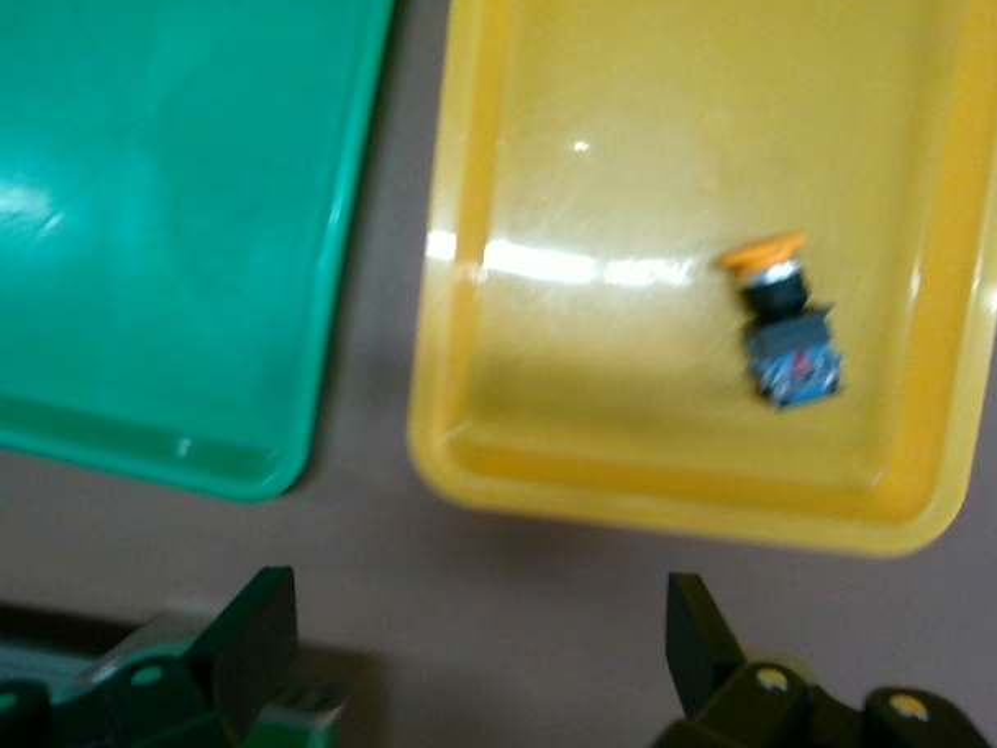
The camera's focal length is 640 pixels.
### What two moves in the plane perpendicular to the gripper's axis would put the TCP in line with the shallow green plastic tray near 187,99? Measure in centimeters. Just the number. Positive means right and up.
(-16.2, 17.2)

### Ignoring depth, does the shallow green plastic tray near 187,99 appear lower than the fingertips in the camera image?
no

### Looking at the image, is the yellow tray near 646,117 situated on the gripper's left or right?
right

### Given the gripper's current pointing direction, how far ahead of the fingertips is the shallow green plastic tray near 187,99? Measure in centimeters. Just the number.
18.1

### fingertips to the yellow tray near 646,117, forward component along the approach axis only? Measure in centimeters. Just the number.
16.9

